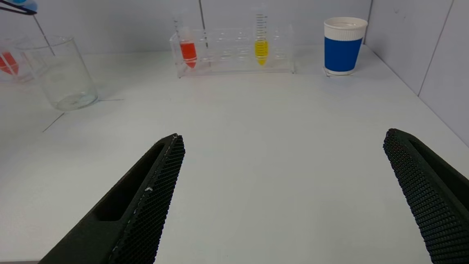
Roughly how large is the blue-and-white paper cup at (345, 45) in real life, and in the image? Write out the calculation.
Physical span ≈ 10.7 cm
Edge pixels: (345, 17), (345, 74)
Span in the image = 74 − 17 = 57 px
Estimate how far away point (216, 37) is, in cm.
64.4
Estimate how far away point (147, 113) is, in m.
0.43
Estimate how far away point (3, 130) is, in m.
0.40
